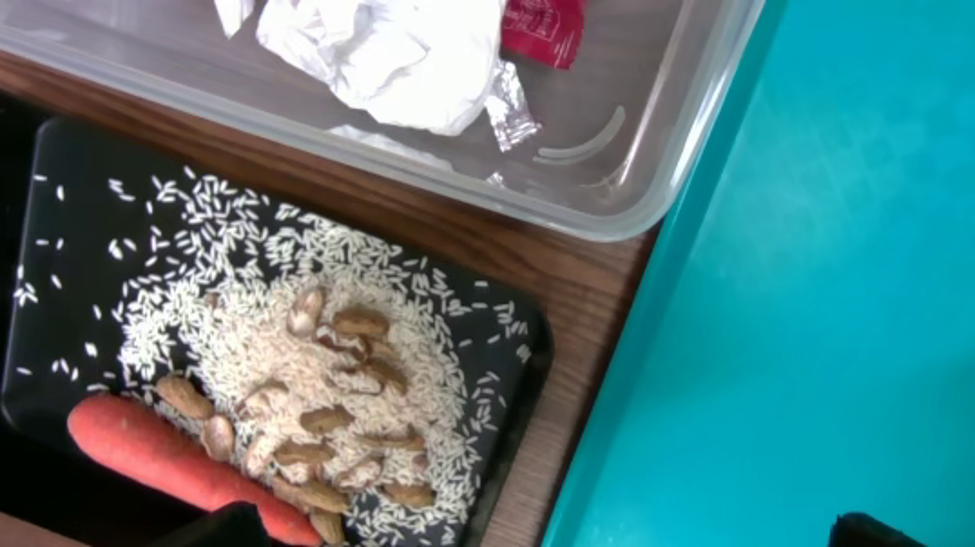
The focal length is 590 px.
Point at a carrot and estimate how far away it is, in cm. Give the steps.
Position in the image: (122, 433)
Edge pixels: (71, 411), (306, 520)
Apparent size = √((306 - 71)² + (520 - 411)²) = 259 px
Actual size ≈ 12.2 cm
Distance = focal length × actual size / apparent size = 590 × 12.2 / 259 = 27.8 cm
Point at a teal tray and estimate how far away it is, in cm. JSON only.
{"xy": [870, 361], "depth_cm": 25.9}
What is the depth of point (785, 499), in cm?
27.7
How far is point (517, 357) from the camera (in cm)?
27.3
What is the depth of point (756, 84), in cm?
23.8
